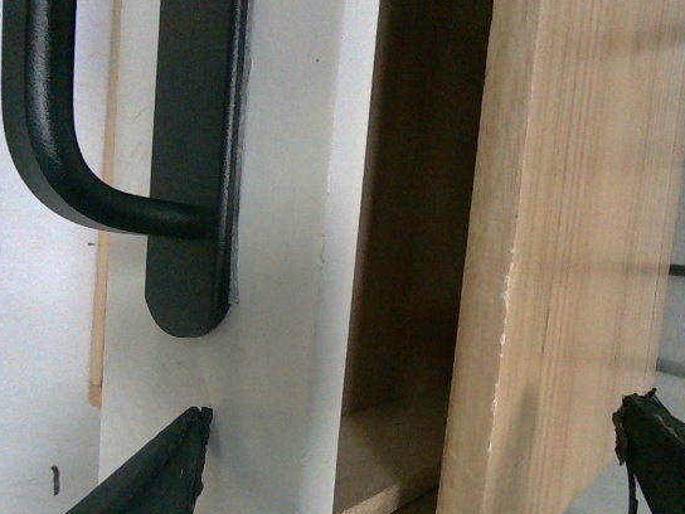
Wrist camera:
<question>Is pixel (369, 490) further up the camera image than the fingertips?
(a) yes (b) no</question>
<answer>b</answer>
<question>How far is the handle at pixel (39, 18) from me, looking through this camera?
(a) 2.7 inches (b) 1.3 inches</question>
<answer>a</answer>
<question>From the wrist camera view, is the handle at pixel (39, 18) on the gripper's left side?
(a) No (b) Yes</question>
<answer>b</answer>
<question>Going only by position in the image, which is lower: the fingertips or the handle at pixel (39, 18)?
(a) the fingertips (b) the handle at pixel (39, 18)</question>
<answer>a</answer>
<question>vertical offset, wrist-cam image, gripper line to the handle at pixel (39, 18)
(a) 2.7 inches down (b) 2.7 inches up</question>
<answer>b</answer>
